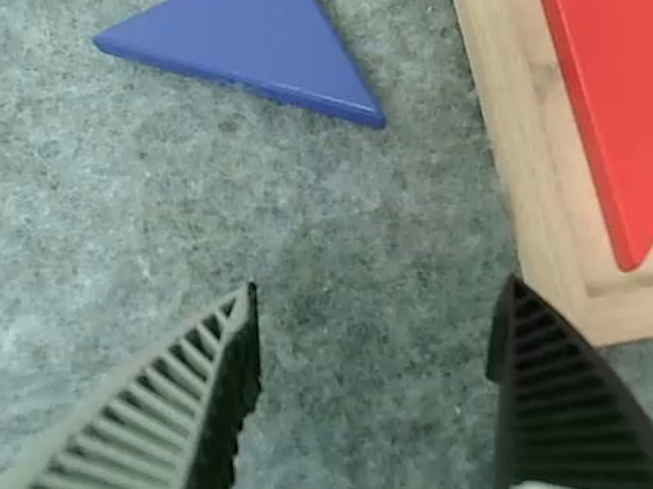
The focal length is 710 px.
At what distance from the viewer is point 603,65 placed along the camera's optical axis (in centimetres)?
12.8

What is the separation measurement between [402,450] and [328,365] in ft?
0.057

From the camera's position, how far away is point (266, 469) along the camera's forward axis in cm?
11.5

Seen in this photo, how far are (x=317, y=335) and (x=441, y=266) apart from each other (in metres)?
0.024

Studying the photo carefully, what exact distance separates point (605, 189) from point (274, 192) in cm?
5.7

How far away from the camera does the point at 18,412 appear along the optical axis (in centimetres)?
11.7

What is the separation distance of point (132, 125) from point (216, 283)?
33 millimetres

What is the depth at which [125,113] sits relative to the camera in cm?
12.7

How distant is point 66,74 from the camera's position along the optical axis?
0.128 meters

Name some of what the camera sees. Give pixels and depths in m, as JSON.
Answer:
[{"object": "tray", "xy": [490, 68], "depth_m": 0.124}, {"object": "red triangle", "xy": [638, 68], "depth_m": 0.128}]

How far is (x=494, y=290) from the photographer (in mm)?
121

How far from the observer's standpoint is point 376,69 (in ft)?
0.427

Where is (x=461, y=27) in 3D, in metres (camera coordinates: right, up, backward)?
(0.025, 0.040, -0.132)

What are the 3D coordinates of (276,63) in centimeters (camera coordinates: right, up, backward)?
(-0.9, 3.2, -12.5)

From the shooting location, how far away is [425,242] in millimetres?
123
